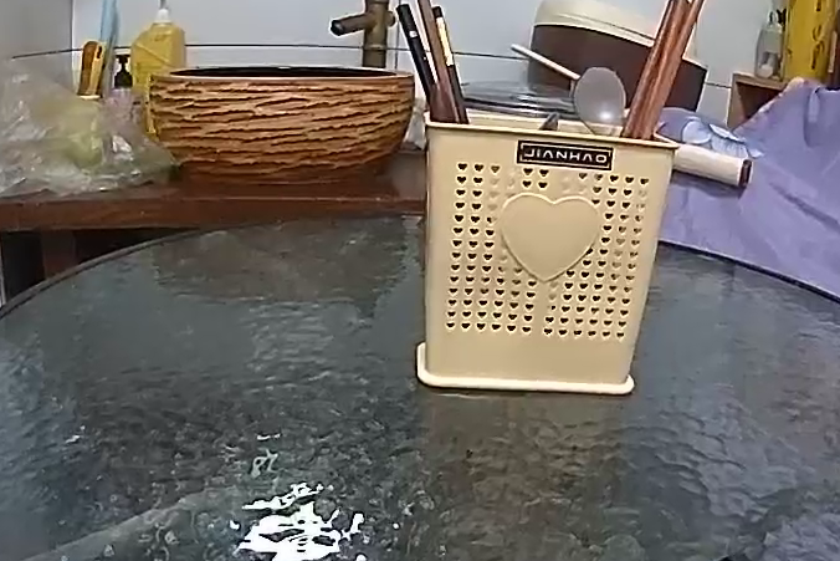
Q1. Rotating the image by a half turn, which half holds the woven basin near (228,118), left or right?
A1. Right

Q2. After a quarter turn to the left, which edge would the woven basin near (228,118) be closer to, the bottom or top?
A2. Bottom

